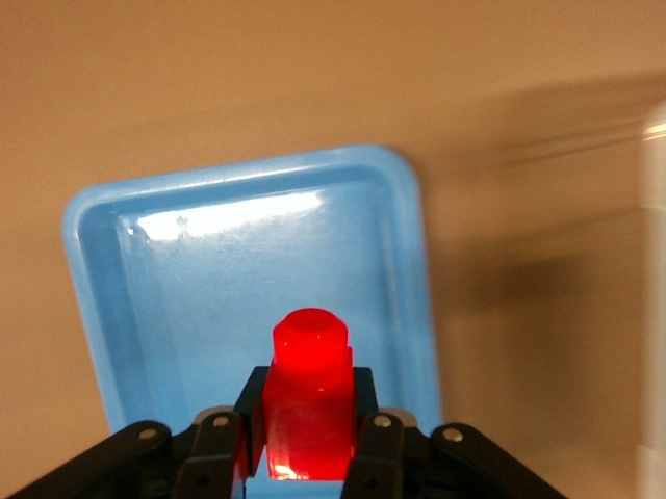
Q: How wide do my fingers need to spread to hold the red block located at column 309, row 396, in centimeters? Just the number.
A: 3.0
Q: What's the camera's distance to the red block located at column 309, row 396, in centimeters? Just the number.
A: 13.1
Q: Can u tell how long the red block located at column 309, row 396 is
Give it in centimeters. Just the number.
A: 5.8
